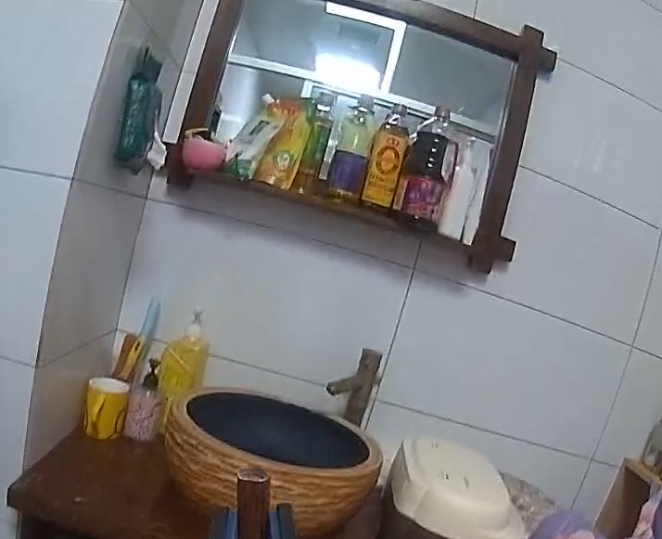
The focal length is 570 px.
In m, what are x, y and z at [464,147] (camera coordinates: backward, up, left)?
(-1.149, 0.258, -0.280)

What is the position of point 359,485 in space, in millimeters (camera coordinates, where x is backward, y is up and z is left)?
(-857, -339, -50)

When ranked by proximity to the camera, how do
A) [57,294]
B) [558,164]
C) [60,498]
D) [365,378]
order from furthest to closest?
[558,164], [365,378], [57,294], [60,498]

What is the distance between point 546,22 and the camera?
4.004ft

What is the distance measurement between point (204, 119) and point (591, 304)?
96.3cm

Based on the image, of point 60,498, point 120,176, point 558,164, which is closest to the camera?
point 60,498

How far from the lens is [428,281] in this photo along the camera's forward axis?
48.46 inches

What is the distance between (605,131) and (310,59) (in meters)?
0.71

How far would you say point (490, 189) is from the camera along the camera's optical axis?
1194mm

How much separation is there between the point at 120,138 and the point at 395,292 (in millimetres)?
649

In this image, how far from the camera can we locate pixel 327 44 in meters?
1.21

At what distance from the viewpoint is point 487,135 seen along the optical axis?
1228 mm

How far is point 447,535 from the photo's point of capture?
74.2 centimetres

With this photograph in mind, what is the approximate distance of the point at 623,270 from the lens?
49.34 inches

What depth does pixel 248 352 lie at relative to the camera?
1.21 metres

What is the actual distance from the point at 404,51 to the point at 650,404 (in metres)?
1.04

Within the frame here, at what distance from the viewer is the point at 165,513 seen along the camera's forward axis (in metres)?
0.82

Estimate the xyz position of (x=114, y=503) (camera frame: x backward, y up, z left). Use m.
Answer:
(-0.793, -0.363, 0.339)

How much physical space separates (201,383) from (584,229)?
3.087 ft

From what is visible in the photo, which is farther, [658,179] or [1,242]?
[658,179]

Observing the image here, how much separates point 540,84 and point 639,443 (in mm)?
913

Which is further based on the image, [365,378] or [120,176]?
[365,378]

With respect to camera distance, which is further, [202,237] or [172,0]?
[202,237]
